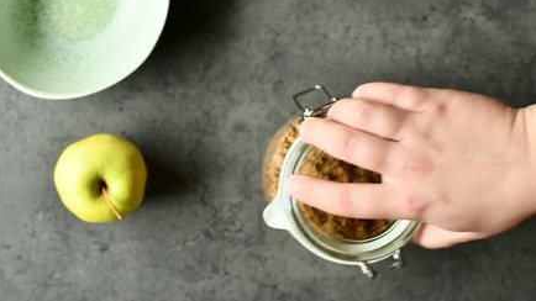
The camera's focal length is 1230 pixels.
Q: What gripper opening do I need for the jar lid at (326,242)?
A: 3.8 inches
Q: For a two-finger grasp, how wide is the green apple at (100,178)?
A: 2.6 inches
